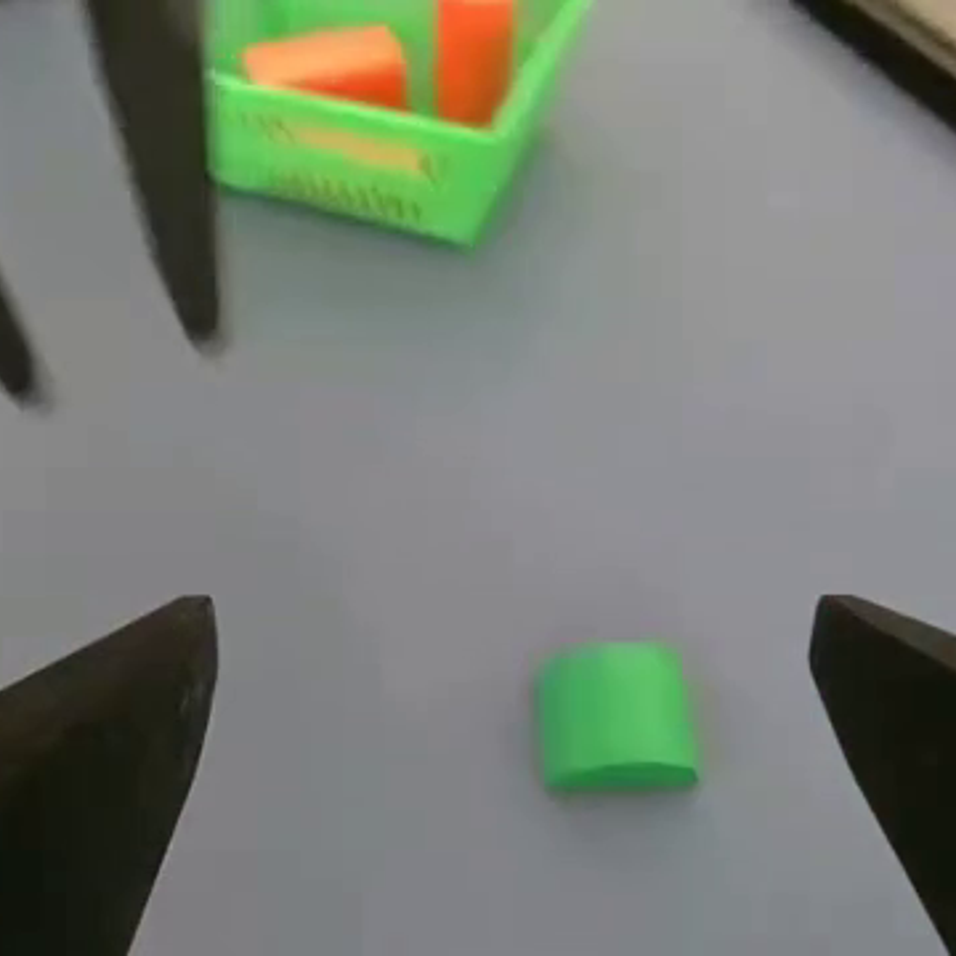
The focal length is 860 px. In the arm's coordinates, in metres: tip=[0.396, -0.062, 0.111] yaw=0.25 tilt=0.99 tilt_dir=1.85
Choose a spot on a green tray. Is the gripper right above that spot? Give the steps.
Green tray: at (402, 171)
Going straight down, the gripper lands at: (503, 842)
Error right in the picture ≈ -0.025 m
Error up in the picture ≈ 0.207 m
Picture right, in the arm's axes = (cos(yaw), sin(yaw)) = (cos(0.25), sin(0.25)) = (0.969, 0.247)
Picture up, in the arm's axes = (-sin(yaw), cos(yaw)) = (-0.247, 0.969)
Move = error right · picture right + error up · picture up = -0.025 · (0.969, 0.247) + 0.207 · (-0.247, 0.969) = (-0.075, 0.194) m
Goal = tip + move = (0.396, -0.062) + (-0.075, 0.194) = (0.321, 0.132) m
Length of the move = √((-0.075)² + 0.194²) = 0.208 m
Lined up (within 0.02 m)? 0.208 ≥ 0.02, so no
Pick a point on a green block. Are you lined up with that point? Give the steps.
Green block: at (614, 699)
Going straight down, the gripper lands at: (503, 842)
Error right in the picture ≈ 0.027 m
Error up in the picture ≈ 0.030 m
Picture right, in the arm's axes = (cos(yaw), sin(yaw)) = (cos(0.25), sin(0.25)) = (0.969, 0.247)
Picture up, in the arm's axes = (-sin(yaw), cos(yaw)) = (-0.247, 0.969)
Move = error right · picture right + error up · picture up = 0.027 · (0.969, 0.247) + 0.030 · (-0.247, 0.969) = (0.019, 0.036) m
Goal = tip + move = (0.396, -0.062) + (0.019, 0.036) = (0.415, -0.026) m
Length of the move = √(0.019² + 0.036²) = 0.041 m
Lined up (within 0.02 m)? 0.041 ≥ 0.02, so no
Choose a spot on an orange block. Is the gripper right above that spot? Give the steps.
Orange block: at (341, 65)
Going straight down, the gripper lands at: (503, 842)
Error right in the picture ≈ -0.050 m
Error up in the picture ≈ 0.274 m
Picture right, in the arm's axes = (cos(yaw), sin(yaw)) = (cos(0.25), sin(0.25)) = (0.969, 0.247)
Picture up, in the arm's axes = (-sin(yaw), cos(yaw)) = (-0.247, 0.969)
Move = error right · picture right + error up · picture up = -0.050 · (0.969, 0.247) + 0.274 · (-0.247, 0.969) = (-0.116, 0.253) m
Goal = tip + move = (0.396, -0.062) + (-0.116, 0.253) = (0.280, 0.191) m
Length of the move = √((-0.116)² + 0.253²) = 0.278 m
Lined up (within 0.02 m)? 0.278 ≥ 0.02, so no
